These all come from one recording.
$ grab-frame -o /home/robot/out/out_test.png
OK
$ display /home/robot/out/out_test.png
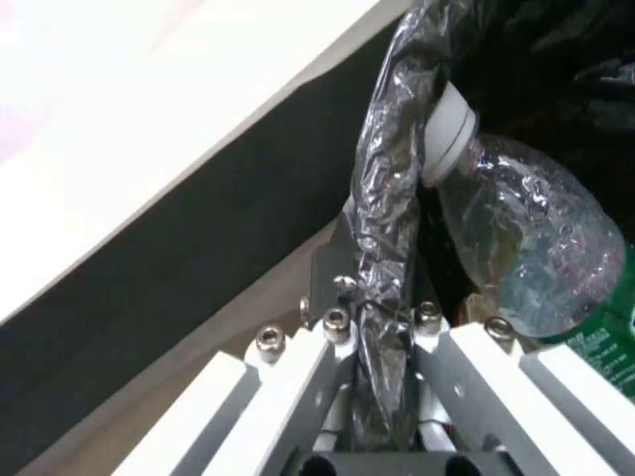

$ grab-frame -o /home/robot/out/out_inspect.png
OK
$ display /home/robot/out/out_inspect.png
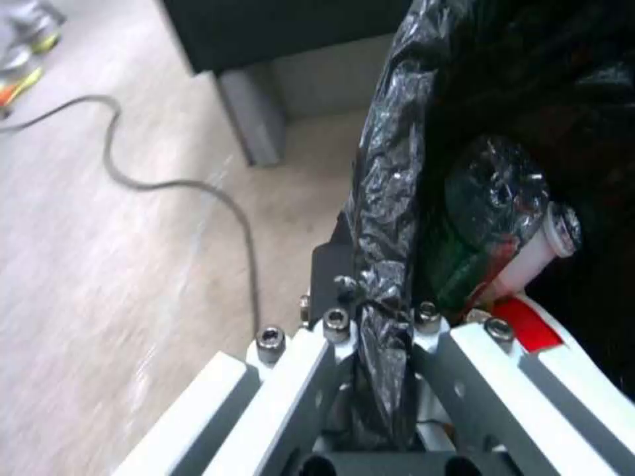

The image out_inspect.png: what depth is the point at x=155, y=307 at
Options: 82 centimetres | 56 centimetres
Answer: 56 centimetres
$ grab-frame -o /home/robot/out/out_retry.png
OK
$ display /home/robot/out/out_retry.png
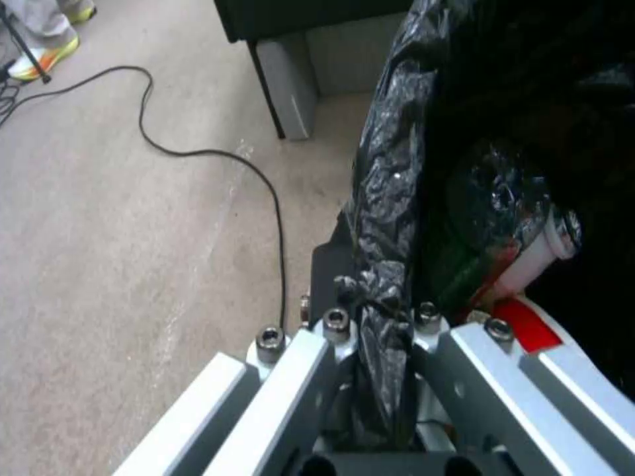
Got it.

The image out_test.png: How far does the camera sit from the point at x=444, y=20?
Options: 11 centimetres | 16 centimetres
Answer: 11 centimetres
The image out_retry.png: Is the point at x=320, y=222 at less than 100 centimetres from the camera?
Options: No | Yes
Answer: Yes
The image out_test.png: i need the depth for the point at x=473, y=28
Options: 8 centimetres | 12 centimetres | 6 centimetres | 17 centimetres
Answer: 12 centimetres
